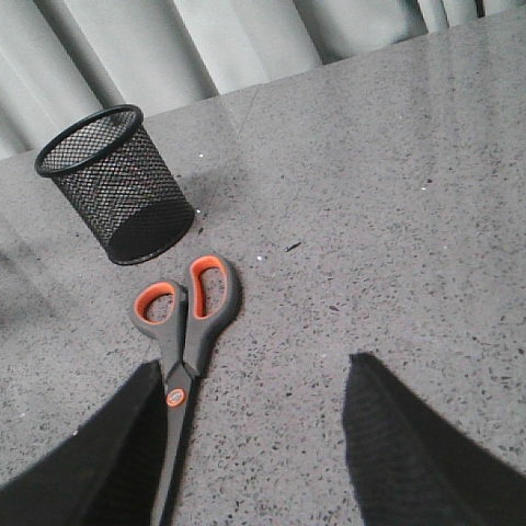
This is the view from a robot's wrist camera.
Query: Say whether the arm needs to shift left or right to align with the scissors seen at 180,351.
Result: The answer is left.
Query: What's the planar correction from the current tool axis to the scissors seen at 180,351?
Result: It's 45 mm left and 100 mm down in the gripper's frame.
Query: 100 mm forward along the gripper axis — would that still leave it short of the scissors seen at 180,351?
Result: Yes.
